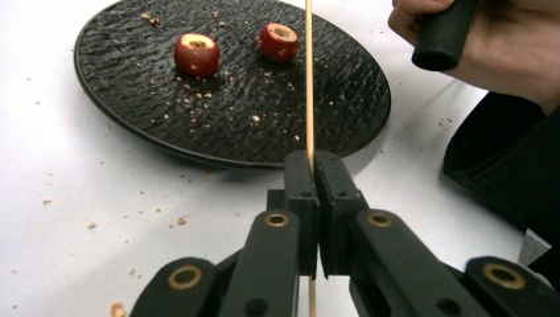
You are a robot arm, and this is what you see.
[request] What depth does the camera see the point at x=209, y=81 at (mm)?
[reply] 191 mm.
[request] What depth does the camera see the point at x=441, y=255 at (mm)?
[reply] 150 mm.
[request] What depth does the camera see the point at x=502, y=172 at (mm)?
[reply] 158 mm.
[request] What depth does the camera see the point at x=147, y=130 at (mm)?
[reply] 135 mm.
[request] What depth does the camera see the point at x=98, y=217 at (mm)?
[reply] 126 mm.
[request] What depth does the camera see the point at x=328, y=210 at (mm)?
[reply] 78 mm.
